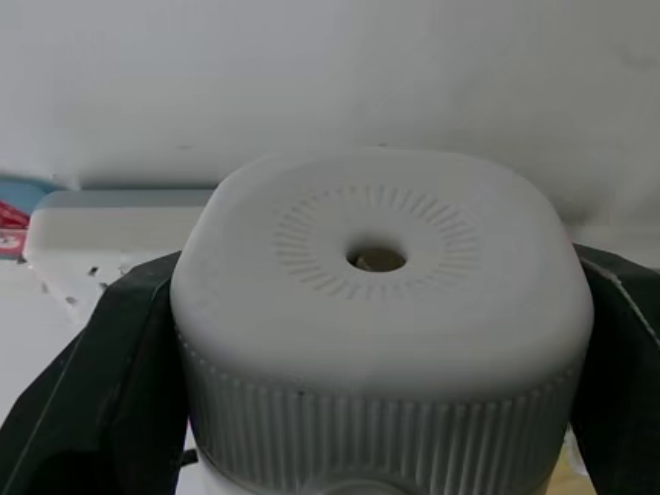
Tell me how far into the scene the white mosquito repellent heater at (378, 295) sits, measured from the camera. Report lengths in inches. No need to be exact.
Its depth is about 3 inches.

Depth reading at the spot at pixel (222, 283)? Report lengths in inches. No need to be exact.
Its depth is about 3 inches.

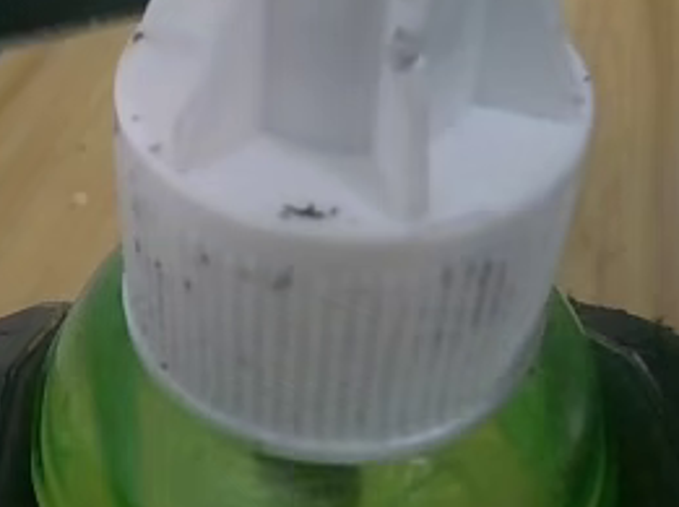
Tell me how far into the scene the spot at pixel (659, 188) sits, measured from the camera. Report lengths in inches. No need to be exact.
Its depth is about 12 inches.

Depth reading at the spot at pixel (633, 464)? Report lengths in inches. No need to be exact.
Its depth is about 3 inches.

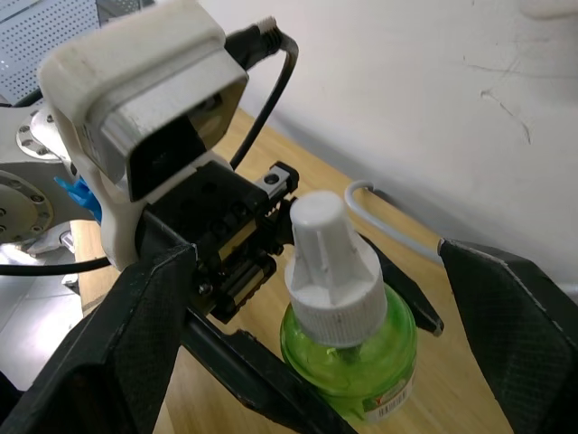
Tell me how far into the scene the small label at (389, 404) sits, measured from the camera. Report lengths in inches. No need to be exact.
Its depth is about 4 inches.

Depth reading at the spot at pixel (469, 35)? Report lengths in inches. No need to be exact.
Its depth is about 10 inches.

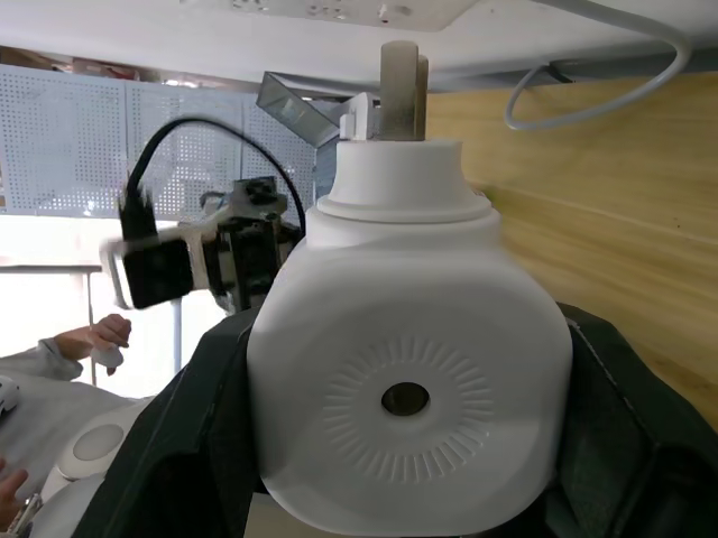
Tell me how far into the scene the heater at (404, 391) sits, measured from the camera. Report lengths in inches. No need to be exact.
Its depth is about 3 inches.

Depth reading at the spot at pixel (264, 454)? Report lengths in inches. No need to be exact.
Its depth is about 3 inches.

